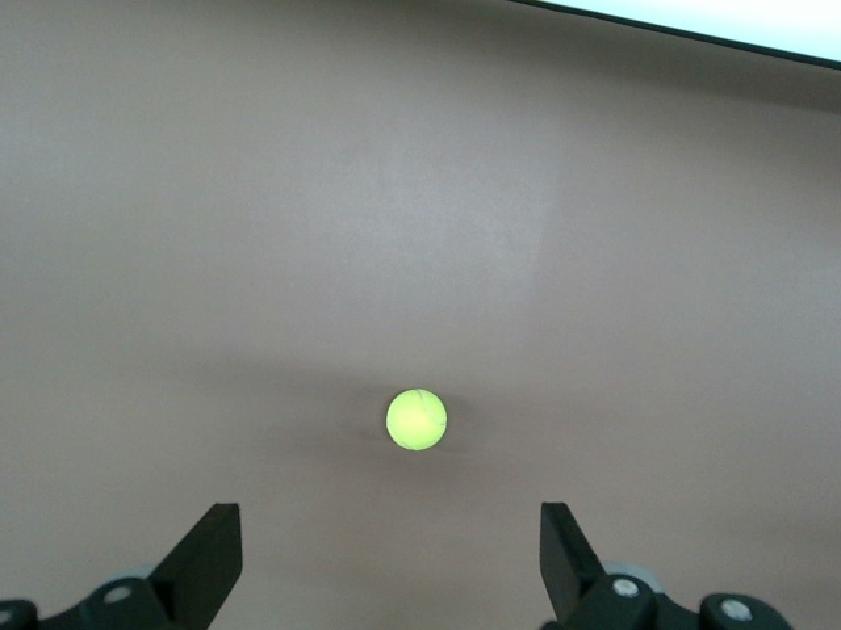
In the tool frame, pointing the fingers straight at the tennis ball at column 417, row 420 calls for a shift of 2 millimeters right and 77 millimeters down.
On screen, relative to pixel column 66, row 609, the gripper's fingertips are higher.
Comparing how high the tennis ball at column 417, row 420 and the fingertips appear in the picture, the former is higher.
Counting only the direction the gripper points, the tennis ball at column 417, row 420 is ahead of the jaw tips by 372 millimeters.
